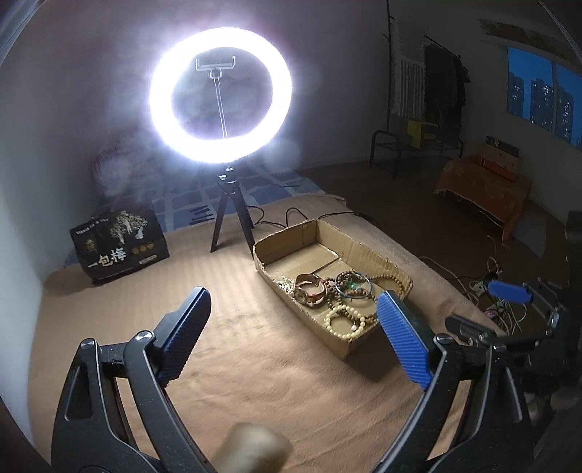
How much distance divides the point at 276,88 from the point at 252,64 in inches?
2.60

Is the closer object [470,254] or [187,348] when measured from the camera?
[187,348]

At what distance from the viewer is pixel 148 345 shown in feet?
0.209

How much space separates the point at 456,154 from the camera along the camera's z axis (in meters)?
2.299

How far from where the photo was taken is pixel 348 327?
323 millimetres

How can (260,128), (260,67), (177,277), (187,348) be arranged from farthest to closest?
(177,277), (260,128), (260,67), (187,348)

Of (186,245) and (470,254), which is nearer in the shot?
(186,245)

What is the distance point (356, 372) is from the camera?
26.4 cm

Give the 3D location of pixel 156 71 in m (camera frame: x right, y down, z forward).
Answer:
(-0.230, -0.271, 0.259)

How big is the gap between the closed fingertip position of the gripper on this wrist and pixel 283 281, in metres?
0.288

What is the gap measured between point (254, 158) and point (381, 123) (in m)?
1.382

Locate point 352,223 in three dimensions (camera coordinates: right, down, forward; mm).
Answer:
(164, -16, 593)

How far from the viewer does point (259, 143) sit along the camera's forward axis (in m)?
0.404

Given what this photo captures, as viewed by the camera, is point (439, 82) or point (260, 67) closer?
point (260, 67)

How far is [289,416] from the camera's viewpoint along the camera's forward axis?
0.214m

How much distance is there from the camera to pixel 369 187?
5.226ft

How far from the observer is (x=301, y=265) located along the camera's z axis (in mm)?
450

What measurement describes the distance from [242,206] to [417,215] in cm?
119.5

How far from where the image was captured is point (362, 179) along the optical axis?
1724 mm

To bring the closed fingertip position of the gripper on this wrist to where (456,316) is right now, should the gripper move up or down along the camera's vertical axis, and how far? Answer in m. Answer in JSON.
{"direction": "down", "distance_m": 0.038}

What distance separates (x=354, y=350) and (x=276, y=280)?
0.193 metres

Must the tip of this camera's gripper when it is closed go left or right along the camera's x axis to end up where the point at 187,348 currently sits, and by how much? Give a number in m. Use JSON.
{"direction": "left", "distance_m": 0.045}

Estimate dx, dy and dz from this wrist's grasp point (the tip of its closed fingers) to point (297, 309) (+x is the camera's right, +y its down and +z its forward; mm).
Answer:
(9, 85, 191)

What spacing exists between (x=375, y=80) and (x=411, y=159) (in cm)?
103.2

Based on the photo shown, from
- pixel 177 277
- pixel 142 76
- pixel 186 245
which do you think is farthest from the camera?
pixel 142 76

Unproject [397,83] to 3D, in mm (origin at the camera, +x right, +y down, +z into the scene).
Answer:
(877, -1218, 1422)

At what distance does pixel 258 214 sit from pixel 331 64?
5.024 feet
